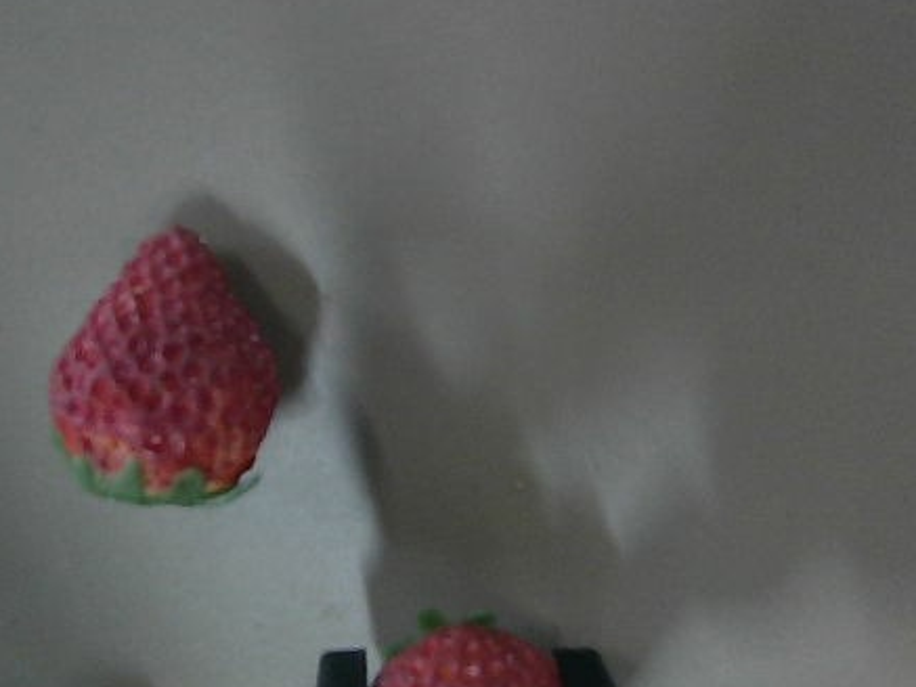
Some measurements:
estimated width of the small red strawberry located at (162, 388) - 2.9 cm
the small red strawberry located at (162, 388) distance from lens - 12.7 cm
